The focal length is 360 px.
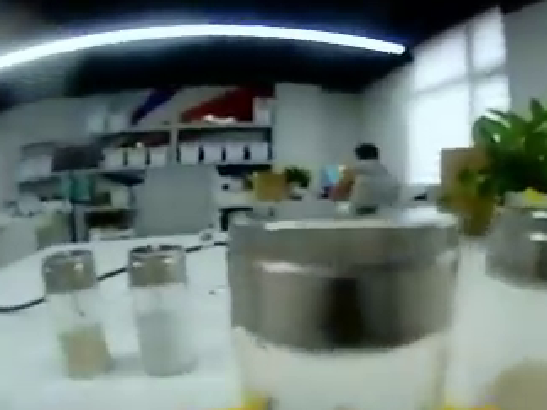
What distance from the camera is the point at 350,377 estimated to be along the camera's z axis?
5.9 cm

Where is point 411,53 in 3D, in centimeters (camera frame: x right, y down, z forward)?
(162.5, -198.9, 395.2)

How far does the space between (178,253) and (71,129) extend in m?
5.56

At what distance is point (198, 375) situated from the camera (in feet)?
0.76

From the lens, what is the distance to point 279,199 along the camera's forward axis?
9.600 feet

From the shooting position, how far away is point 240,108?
16.899ft

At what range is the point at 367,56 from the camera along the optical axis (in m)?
4.73

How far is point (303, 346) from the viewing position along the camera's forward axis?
0.06 m

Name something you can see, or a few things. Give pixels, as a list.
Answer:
- glass seasoning bottle (340, 361)

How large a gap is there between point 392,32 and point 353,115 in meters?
1.74

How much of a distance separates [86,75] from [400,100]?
4.60 m

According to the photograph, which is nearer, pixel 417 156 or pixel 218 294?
pixel 218 294

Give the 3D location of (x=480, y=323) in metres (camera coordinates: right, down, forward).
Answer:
(0.196, 0.110, 0.281)

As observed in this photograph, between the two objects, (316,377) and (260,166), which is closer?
(316,377)

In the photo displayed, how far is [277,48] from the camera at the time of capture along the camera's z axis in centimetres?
469.4

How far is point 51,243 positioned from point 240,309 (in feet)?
12.67

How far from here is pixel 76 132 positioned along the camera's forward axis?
4737 millimetres

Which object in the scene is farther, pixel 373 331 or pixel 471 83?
pixel 471 83
